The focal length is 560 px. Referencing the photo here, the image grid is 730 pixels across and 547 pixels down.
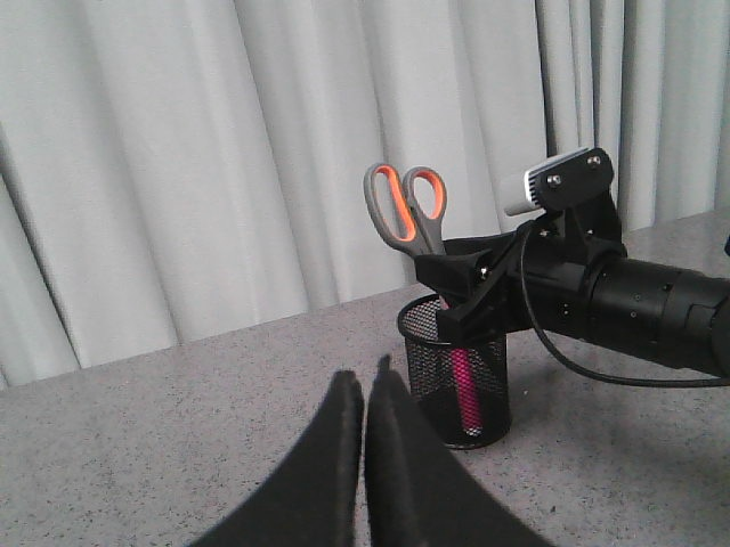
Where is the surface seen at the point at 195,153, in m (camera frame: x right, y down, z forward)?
(-0.188, -0.108, 0.624)

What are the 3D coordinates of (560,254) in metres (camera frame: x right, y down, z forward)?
(0.114, 0.002, 0.332)

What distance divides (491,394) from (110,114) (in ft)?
1.53

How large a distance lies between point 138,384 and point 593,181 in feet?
1.58

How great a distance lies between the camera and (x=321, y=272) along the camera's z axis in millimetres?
715

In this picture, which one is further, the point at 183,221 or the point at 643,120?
the point at 643,120

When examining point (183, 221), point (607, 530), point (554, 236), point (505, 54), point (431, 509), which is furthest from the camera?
point (505, 54)

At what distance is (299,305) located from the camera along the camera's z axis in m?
0.70

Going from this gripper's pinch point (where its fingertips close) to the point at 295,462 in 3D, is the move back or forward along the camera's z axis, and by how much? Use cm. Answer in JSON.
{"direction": "back", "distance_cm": 3.9}

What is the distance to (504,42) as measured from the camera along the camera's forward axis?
2.359ft

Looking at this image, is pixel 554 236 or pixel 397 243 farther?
pixel 397 243

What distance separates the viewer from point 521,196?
32.1 cm

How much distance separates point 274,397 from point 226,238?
0.21 metres

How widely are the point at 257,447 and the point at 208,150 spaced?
1.066 ft

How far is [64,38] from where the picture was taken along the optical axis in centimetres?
53.9

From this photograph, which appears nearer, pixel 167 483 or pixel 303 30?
pixel 167 483

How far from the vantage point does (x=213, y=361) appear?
0.61 metres

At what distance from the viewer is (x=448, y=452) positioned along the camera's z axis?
8.2cm

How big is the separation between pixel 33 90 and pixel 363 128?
335 millimetres

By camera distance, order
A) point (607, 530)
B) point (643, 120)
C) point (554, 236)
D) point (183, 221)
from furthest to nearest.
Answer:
point (643, 120)
point (183, 221)
point (607, 530)
point (554, 236)

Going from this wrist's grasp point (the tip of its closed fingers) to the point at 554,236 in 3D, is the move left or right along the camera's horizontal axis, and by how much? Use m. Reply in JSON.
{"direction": "right", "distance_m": 0.112}

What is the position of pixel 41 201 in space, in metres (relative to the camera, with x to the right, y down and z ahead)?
(-0.320, -0.049, 0.561)

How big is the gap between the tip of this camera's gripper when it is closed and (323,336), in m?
0.52

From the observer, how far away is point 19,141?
1.769 feet

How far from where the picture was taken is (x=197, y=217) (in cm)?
64.9

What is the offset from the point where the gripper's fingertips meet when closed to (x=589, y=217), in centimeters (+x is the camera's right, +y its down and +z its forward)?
(12.7, -5.2, 20.4)

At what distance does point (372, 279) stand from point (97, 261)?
1.040 feet
